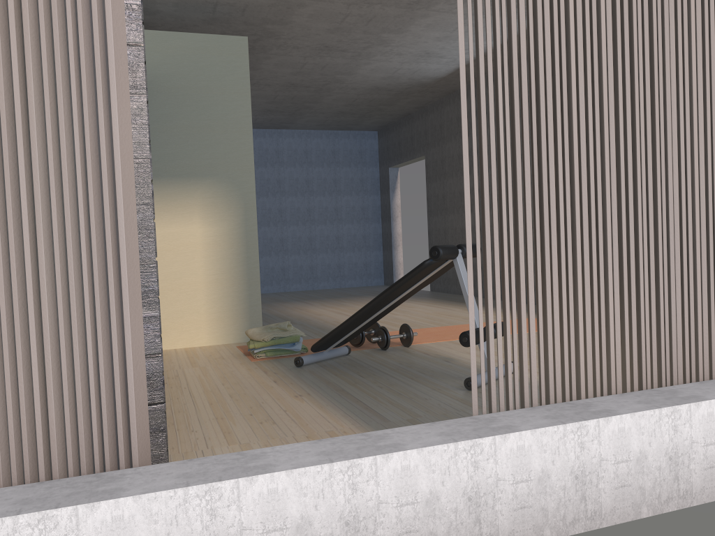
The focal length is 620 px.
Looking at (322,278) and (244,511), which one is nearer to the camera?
(244,511)

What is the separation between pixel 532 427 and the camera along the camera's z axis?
1.67 m

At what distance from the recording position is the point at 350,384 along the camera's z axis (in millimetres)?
3436

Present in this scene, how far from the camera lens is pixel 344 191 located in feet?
35.8

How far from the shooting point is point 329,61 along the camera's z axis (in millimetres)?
6718

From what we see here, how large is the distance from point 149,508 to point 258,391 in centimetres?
204

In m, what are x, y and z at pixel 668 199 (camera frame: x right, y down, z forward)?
(1.04, -0.23, 2.06)

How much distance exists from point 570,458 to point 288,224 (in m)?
9.16

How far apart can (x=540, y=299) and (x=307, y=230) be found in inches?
353

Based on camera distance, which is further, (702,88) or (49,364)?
(702,88)

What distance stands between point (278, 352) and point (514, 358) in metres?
2.72

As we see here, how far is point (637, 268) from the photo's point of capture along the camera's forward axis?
6.71ft

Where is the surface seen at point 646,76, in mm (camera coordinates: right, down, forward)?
(943, -625, 2018)

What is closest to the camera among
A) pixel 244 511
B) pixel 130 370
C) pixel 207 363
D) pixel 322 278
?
pixel 244 511

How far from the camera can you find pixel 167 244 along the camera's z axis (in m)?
4.92

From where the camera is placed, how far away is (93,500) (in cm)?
131

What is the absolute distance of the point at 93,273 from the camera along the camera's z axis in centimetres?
150

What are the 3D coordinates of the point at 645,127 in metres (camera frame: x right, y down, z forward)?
(0.95, -0.46, 2.04)

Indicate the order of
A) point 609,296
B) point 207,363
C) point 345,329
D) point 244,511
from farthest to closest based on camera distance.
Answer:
1. point 207,363
2. point 345,329
3. point 609,296
4. point 244,511

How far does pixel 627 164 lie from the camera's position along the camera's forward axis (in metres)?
2.01

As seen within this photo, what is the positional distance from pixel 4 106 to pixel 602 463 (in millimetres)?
1776

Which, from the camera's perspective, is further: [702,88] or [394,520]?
[702,88]

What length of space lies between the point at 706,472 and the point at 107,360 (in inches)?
68.6
